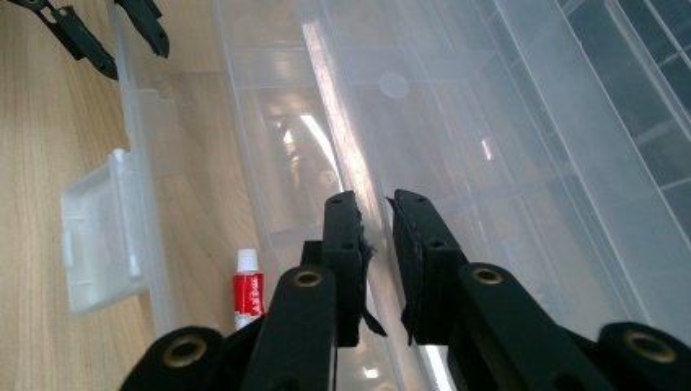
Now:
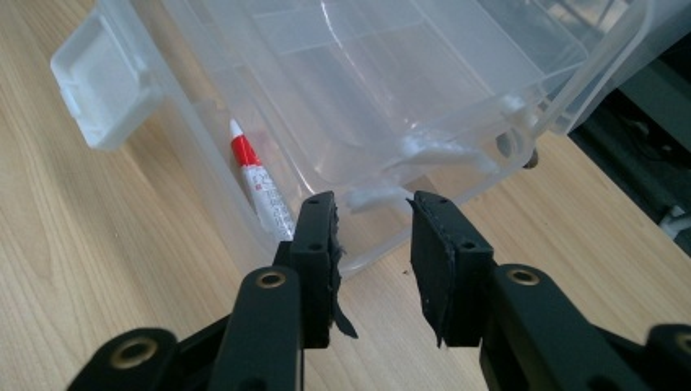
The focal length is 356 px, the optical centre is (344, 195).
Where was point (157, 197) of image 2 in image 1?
[142, 323]
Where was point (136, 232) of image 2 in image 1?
[109, 363]
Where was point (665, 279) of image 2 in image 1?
out of view
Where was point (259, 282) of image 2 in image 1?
on the gripper
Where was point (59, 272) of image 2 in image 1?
out of view
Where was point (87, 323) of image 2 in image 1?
out of view
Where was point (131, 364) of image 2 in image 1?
on the gripper
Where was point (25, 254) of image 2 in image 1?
out of view
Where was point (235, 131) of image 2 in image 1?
[240, 263]
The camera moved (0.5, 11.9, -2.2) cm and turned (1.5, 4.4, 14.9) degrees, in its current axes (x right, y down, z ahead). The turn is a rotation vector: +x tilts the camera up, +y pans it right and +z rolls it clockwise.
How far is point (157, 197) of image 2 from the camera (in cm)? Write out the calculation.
In image 1: (142, 323)
Lens distortion: small
With the camera's turn undone = (142, 323) rotated by (-1.5, -4.4, -14.9) degrees = (146, 394)
Disparity in y = 394 - 197 = 197 px
Pixels from centre = 394 - 195 = 199 px
Depth = (focal length * move down - pixels from centre * move ahead) / disparity = (356 * 11.9 - 199 * (-2.2)) / 197 = (4236.4 - (-437.8)) / 197 = 4674.2 / 197 = 23.7 cm
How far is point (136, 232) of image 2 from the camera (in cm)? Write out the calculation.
In image 1: (109, 363)
Lens distortion: small
With the camera's turn undone = (109, 363) rotated by (-1.5, -4.4, -14.9) degrees = (121, 446)
Disparity in y = 446 - 232 = 214 px
Pixels from centre = 446 - 195 = 251 px
Depth = (focal length * move down - pixels from centre * move ahead) / disparity = (356 * 11.9 - 251 * (-2.2)) / 214 = (4236.4 - (-552.2)) / 214 = 4788.6 / 214 = 22.4 cm
